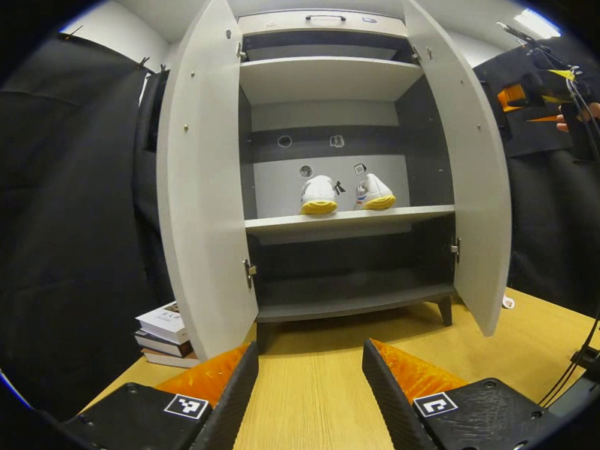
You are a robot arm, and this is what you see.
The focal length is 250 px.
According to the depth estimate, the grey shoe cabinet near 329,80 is 568mm from the camera.
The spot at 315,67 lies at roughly 486mm from the camera.
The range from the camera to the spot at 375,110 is 694mm.
